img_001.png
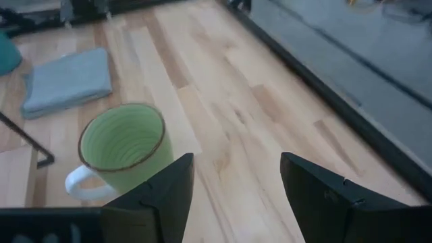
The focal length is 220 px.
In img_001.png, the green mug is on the left.
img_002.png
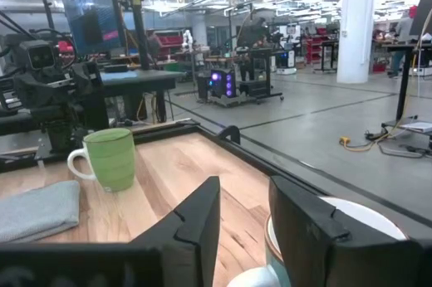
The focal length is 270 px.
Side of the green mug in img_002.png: left.
